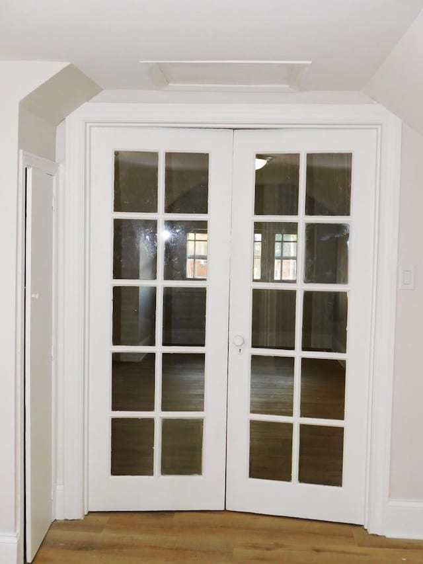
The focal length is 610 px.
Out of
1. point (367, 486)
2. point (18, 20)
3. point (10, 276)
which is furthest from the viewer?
point (367, 486)

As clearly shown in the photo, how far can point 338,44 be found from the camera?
7.64ft

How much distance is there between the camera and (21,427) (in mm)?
2781

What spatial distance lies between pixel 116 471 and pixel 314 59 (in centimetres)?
235

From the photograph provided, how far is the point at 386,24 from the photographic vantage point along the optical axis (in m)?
2.09

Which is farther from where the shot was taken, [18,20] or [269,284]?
[269,284]

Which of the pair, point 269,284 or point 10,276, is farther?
point 269,284

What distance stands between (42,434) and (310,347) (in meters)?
1.45

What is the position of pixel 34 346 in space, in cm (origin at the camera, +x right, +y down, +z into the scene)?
(-84, 30, 288)

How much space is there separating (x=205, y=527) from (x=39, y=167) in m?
2.02

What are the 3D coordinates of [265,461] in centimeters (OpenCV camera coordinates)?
(30, 99, 336)

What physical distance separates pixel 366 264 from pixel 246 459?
1.25 metres

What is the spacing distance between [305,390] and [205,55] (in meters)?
1.79

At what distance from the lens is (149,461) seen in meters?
3.37

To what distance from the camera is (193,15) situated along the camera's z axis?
2.05m

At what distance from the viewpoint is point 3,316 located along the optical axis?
273 cm

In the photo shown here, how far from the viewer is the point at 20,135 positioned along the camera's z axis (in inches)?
105

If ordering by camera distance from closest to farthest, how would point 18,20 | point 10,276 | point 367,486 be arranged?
point 18,20 → point 10,276 → point 367,486

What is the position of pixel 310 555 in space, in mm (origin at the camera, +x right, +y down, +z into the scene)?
(481, 1330, 2957)

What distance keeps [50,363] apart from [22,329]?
1.43 ft

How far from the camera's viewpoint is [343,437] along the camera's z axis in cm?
326

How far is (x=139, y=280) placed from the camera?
3285 mm
